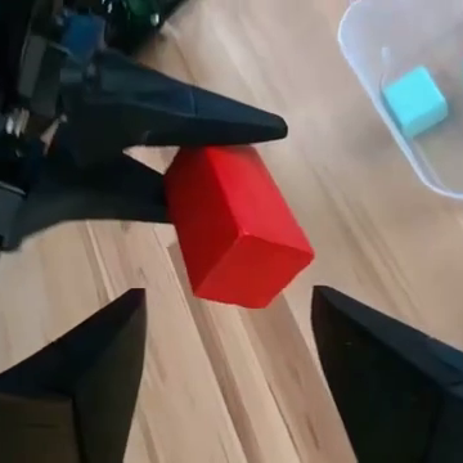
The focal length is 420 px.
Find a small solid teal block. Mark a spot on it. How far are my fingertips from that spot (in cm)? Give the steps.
Where the fingertips would meet: at (234, 303), depth ≈ 10.9 cm
Small solid teal block: at (413, 98), depth ≈ 26.2 cm
Ahead = object depth - fingertip depth = 26.2 - 10.9 = 15.3 cm
Right of the fingertips ≈ 12.9 cm
Down from the fingertips ≈ -10.4 cm
Total distance = sqrt(ahead^2 + right^2 + down^2) = sqrt(15.3^2 + 12.9^2 + (-10.4)^2) = 22.6 cm
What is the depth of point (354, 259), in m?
0.306
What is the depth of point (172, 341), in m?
0.383
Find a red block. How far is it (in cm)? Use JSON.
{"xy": [245, 245], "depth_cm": 11.0}
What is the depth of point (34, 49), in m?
0.119
